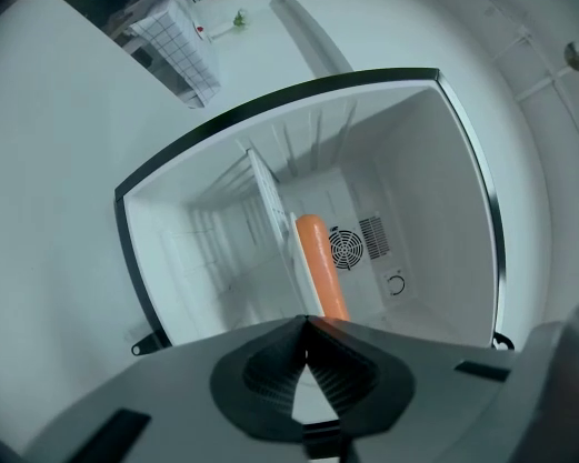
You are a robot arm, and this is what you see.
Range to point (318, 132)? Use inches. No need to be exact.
7 inches
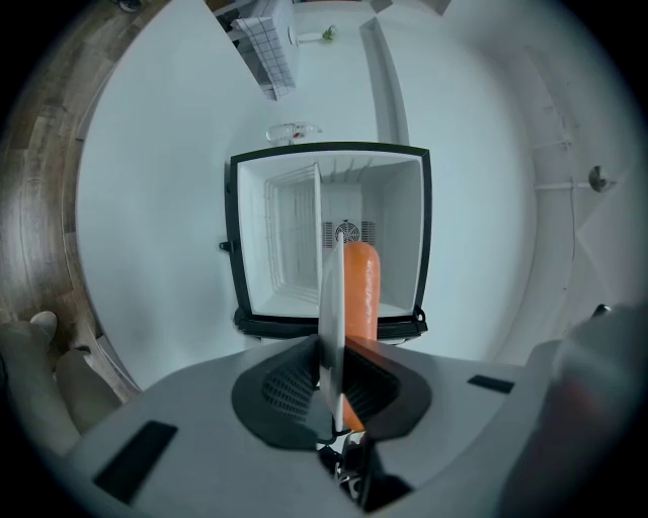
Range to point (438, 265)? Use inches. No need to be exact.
35 inches
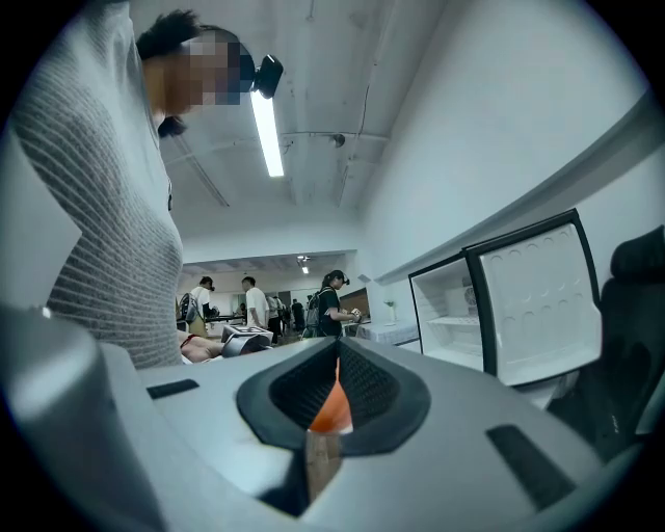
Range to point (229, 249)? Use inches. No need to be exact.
101 inches
